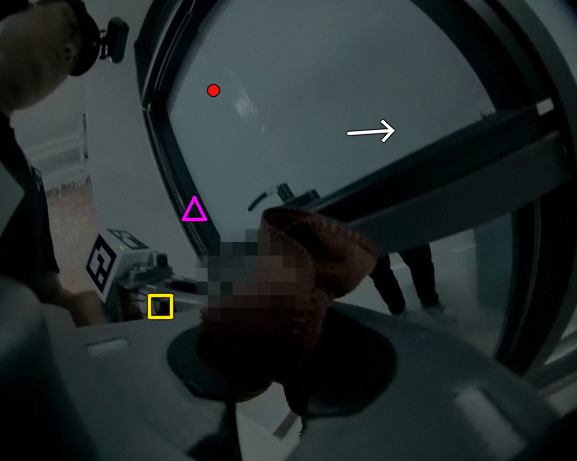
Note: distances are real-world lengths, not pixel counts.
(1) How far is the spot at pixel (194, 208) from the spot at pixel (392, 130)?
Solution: 25.2 inches
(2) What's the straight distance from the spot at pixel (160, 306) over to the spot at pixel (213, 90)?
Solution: 21.0 inches
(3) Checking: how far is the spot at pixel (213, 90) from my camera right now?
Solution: 12.9 inches
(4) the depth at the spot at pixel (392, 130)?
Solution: 7.8 inches
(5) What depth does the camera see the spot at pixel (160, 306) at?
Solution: 5.2 inches
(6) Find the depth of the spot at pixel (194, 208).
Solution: 21.5 inches
